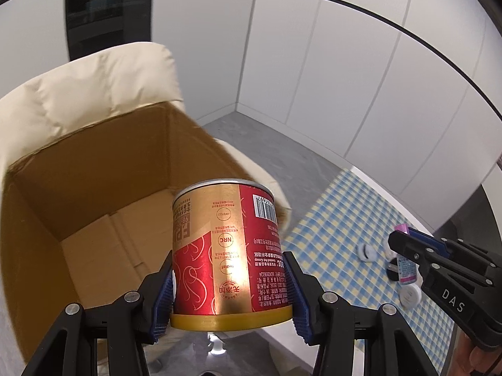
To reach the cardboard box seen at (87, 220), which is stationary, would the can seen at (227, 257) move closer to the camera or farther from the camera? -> Farther.
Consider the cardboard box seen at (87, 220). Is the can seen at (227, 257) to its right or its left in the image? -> Right.
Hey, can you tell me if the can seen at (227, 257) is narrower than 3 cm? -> Nope.
